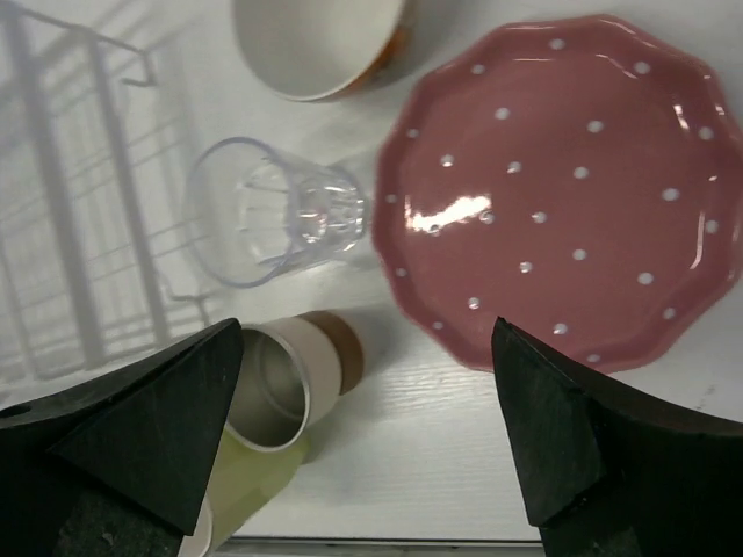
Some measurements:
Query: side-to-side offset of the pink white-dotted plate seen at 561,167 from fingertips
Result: right by 0.104 metres
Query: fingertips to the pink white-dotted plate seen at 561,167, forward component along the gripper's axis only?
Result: 0.126 metres
